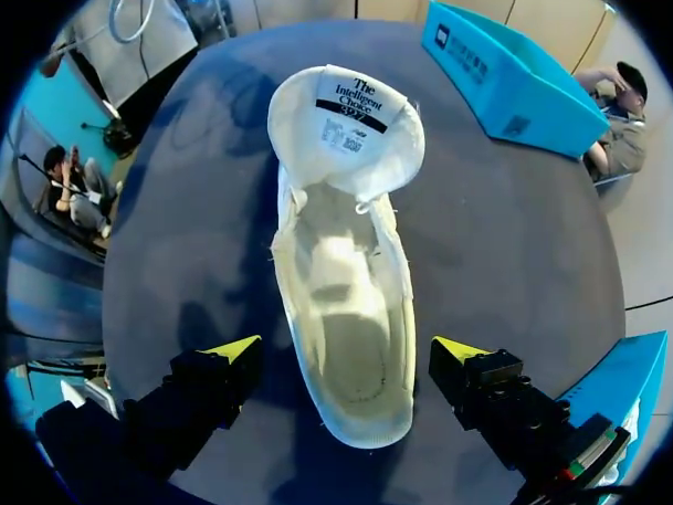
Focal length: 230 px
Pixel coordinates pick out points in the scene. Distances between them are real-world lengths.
point-to-point distance the point at (419, 421)–the point at (273, 231) = 251 mm
sensor-to-point at (273, 231) distance = 241 mm
Euclidean the point at (270, 245)–the point at (418, 71) = 421 mm
